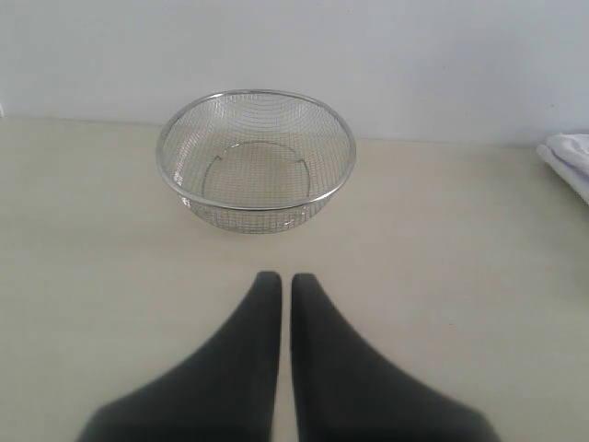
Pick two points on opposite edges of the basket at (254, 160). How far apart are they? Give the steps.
True span ≈ 19.9 cm
Edge pixels: (157, 161), (354, 161)
Apparent span = 354 − 157 = 197 px
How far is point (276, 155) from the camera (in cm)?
62.2
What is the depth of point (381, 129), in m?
0.677
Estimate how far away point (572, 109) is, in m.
0.640
